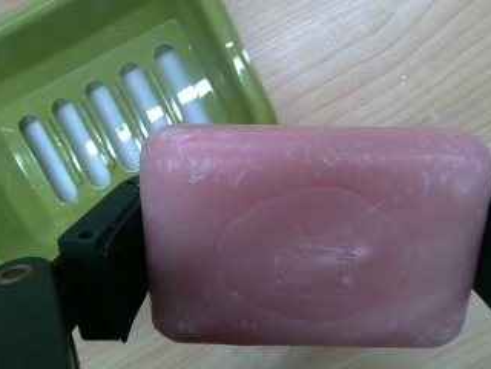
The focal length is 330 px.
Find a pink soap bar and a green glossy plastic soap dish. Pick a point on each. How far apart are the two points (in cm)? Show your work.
Pink soap bar: at (315, 223), depth ≈ 7.1 cm
Green glossy plastic soap dish: at (86, 73), depth ≈ 14.7 cm
Gap across the image ≈ 10.8 cm
Depth gap = 14.7 − 7.1 = 7.6 cm
Total distance = √(gap across the image² + depth gap²) = √(10.8² + 7.6²) = 13.2 cm
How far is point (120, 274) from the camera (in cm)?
7.2
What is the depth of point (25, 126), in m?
0.150
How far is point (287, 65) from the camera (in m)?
0.156
